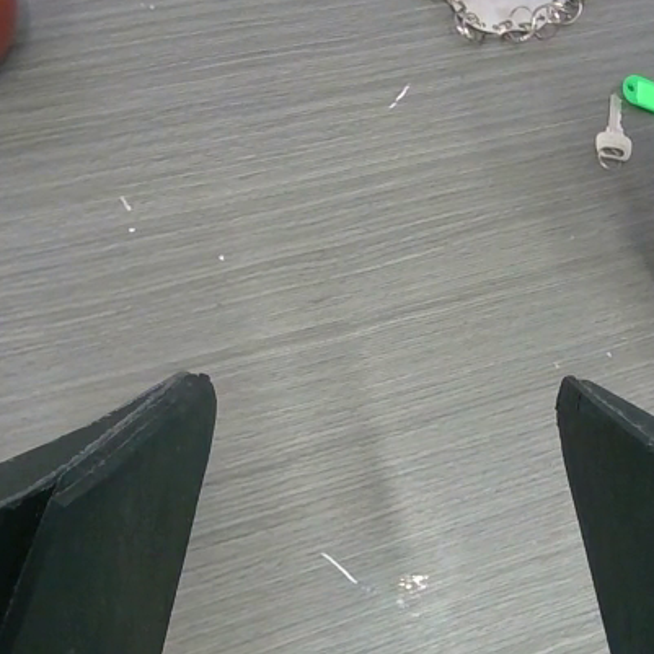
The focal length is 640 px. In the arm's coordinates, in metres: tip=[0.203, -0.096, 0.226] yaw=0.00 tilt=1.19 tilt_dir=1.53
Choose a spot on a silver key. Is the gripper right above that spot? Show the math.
Silver key: pixel (614, 134)
Going straight down, the gripper lands at: (348, 461)
Gap right in the picture ≈ 0.174 m
Gap up in the picture ≈ 0.217 m
Picture right, in the arm's axes = (cos(yaw), sin(yaw)) = (cos(0.00), sin(0.00)) = (1.000, 0.000)
Picture up, in the arm's axes = (-sin(yaw), cos(yaw)) = (0.000, 1.000)
Move = gap right × picture right + gap up × picture up = 0.174 × (1.000, 0.000) + 0.217 × (0.000, 1.000) = (0.174, 0.217) m
New position = tip + move = (0.203, -0.096) + (0.174, 0.217) = (0.377, 0.121) m
Distance to move = √(0.174² + 0.217²) = 0.278 m
Lined up (within 0.02 m)? 0.278 ≥ 0.02, so no
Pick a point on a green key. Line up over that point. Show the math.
Green key: pixel (651, 92)
Going straight down, the gripper lands at: (348, 461)
Gap right in the picture ≈ 0.203 m
Gap up in the picture ≈ 0.250 m
Picture right, in the arm's axes = (cos(yaw), sin(yaw)) = (cos(0.00), sin(0.00)) = (1.000, 0.000)
Picture up, in the arm's axes = (-sin(yaw), cos(yaw)) = (0.000, 1.000)
Move = gap right × picture right + gap up × picture up = 0.203 × (1.000, 0.000) + 0.250 × (0.000, 1.000) = (0.203, 0.250) m
New position = tip + move = (0.203, -0.096) + (0.203, 0.250) = (0.406, 0.154) m
Distance to move = √(0.203² + 0.250²) = 0.322 m
Already lined up (within 0.02 m)? 0.322 ≥ 0.02, so no
